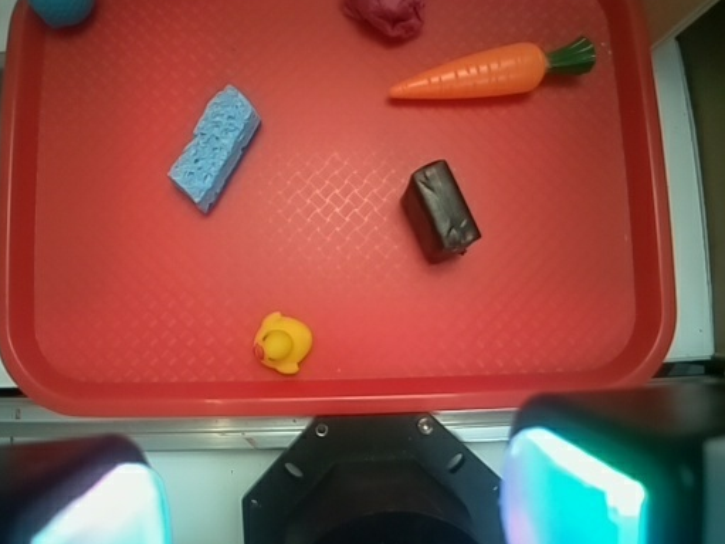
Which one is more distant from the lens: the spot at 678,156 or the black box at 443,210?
spot at 678,156
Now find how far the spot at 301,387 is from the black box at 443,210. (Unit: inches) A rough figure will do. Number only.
5
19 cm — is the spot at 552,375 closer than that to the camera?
No.
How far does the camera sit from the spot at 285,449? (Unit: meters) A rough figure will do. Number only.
0.26
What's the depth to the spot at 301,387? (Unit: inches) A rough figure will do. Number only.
10
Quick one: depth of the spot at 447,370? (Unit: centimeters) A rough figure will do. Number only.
28
